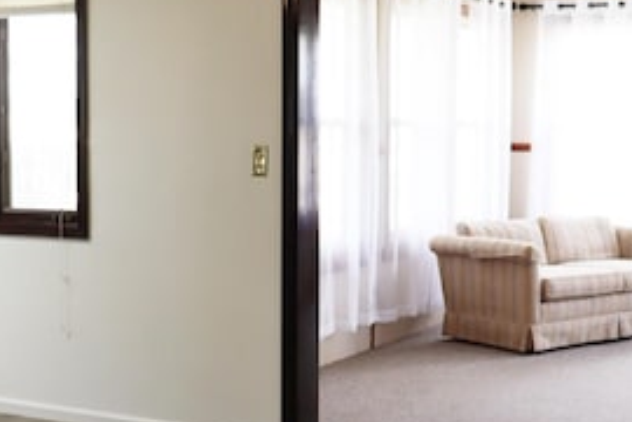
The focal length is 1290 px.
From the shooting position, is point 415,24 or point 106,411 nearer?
point 106,411

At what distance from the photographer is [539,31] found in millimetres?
9768

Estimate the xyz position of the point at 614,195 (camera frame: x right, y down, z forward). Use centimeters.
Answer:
(215, -10, 947)

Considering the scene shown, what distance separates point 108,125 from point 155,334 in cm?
92

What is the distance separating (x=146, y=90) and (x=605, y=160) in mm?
4926

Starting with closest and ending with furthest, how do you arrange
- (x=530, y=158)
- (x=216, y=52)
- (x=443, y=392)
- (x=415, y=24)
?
(x=216, y=52)
(x=443, y=392)
(x=415, y=24)
(x=530, y=158)

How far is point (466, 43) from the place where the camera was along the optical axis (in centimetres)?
909

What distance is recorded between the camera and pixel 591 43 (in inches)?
378

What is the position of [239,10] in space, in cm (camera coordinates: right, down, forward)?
(-31, -80, 523)

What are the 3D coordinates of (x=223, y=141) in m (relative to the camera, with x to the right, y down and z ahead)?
(-0.38, -0.28, 5.29)

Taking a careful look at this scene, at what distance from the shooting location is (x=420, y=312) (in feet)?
27.5

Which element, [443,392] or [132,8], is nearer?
[132,8]

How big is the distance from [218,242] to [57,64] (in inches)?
49.0

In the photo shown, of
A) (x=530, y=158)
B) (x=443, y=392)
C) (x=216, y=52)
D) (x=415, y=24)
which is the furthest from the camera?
(x=530, y=158)

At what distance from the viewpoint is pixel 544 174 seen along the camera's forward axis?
9.66 m

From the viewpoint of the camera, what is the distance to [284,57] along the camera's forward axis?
513cm

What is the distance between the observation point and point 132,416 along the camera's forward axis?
218 inches

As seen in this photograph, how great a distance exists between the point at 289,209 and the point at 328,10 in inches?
84.4

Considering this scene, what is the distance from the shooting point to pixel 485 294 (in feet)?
25.9

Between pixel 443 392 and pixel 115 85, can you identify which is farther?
pixel 443 392

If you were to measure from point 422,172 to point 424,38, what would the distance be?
0.83m

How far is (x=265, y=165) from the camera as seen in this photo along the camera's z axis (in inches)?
204

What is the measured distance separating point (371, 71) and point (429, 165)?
111 centimetres
